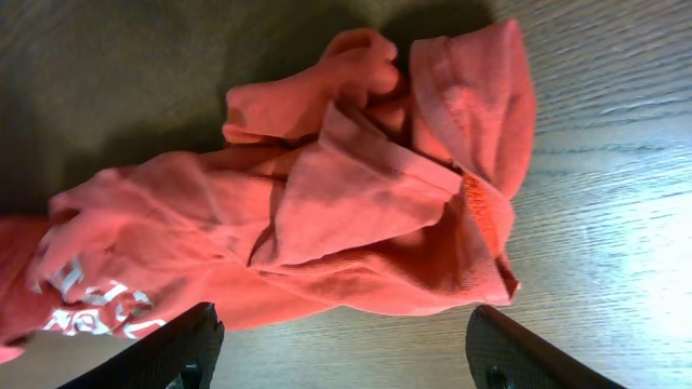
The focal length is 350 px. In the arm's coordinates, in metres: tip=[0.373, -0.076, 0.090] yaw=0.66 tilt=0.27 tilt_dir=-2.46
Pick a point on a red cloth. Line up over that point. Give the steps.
Red cloth: at (344, 211)
Going straight down, the gripper lands at: (384, 213)
Error right in the picture ≈ -0.018 m
Error up in the picture ≈ -0.001 m
Picture right, in the arm's axes = (cos(yaw), sin(yaw)) = (cos(0.66), sin(0.66)) = (0.790, 0.613)
Picture up, in the arm's axes = (-sin(yaw), cos(yaw)) = (-0.613, 0.790)
Move = error right × picture right + error up × picture up = -0.018 × (0.790, 0.613) + (-0.001) × (-0.613, 0.790) = (-0.014, -0.012) m
Goal = tip + move = (0.373, -0.076) + (-0.014, -0.012) = (0.359, -0.088) m
Distance to move = √((-0.014)² + (-0.012)²) = 0.018 m
Lined up already (within 0.02 m)? 0.018 < 0.02, so yes
